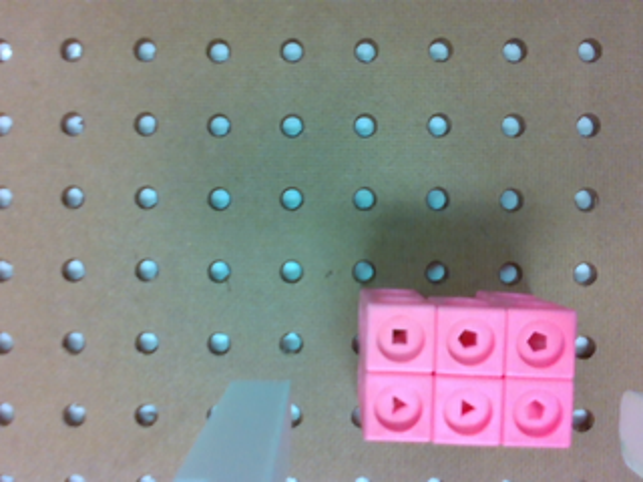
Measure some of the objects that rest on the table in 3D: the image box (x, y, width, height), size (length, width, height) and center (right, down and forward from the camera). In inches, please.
1. pink plastic block: [360, 289, 76, 85]; [0.8, 0.8, 1.6]; [0.9, 1.0, 7.6] in

